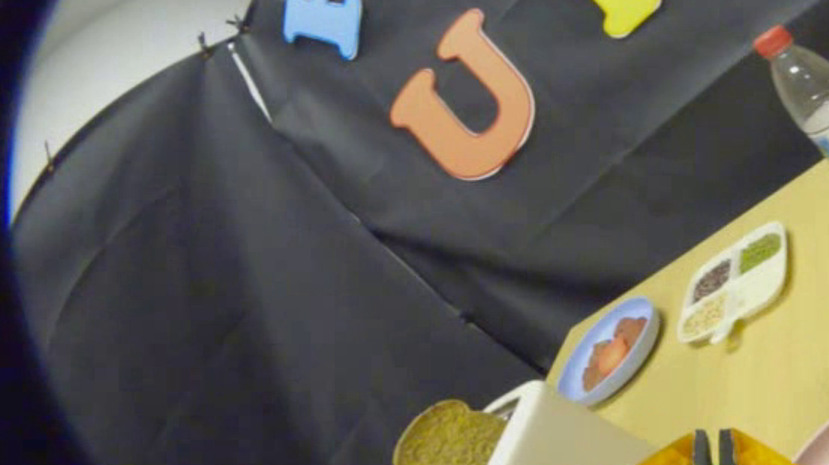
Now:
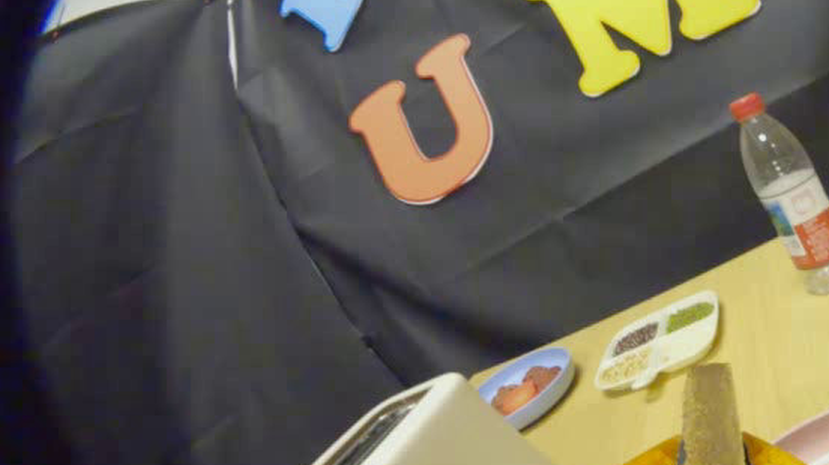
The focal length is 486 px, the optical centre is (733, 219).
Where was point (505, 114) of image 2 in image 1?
[538, 74]
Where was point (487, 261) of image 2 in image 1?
[561, 218]
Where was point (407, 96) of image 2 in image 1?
[438, 80]
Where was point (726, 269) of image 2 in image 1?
[789, 192]
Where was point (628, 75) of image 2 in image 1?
[651, 9]
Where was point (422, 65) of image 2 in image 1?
[443, 47]
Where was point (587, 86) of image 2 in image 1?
[613, 28]
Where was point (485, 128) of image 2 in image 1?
[523, 91]
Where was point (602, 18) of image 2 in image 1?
out of view
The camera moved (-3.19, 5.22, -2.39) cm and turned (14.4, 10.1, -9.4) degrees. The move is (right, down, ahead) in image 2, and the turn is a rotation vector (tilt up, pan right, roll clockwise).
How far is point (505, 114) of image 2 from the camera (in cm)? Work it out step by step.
Match in image 1: (538, 74)
Lens distortion: too large to triangulate
Estimated depth ≈ 79.6 cm
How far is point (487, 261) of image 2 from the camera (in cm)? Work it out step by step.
Match in image 1: (561, 218)
Lens distortion: too large to triangulate
Estimated depth ≈ 82.6 cm
